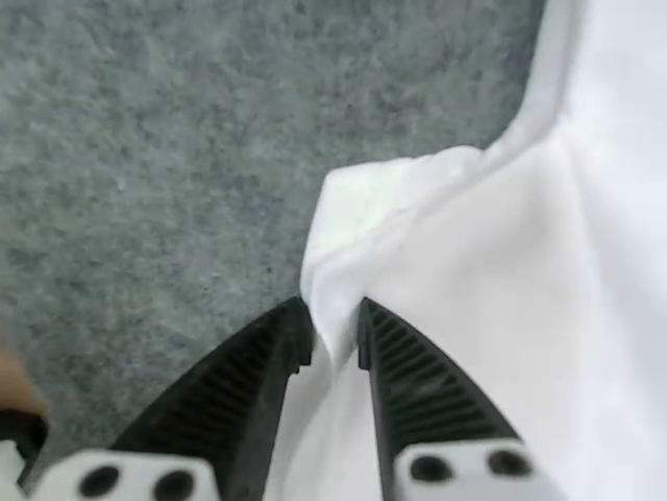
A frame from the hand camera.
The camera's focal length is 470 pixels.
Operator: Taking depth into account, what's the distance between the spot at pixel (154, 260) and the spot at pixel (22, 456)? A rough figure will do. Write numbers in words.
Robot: sixty-three millimetres
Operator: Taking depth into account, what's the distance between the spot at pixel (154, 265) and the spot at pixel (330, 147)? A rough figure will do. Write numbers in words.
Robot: forty-nine millimetres
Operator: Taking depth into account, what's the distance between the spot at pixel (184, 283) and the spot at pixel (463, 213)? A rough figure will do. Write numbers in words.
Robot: sixty-nine millimetres
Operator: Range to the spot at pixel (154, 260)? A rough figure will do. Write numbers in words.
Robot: one hundred ten millimetres
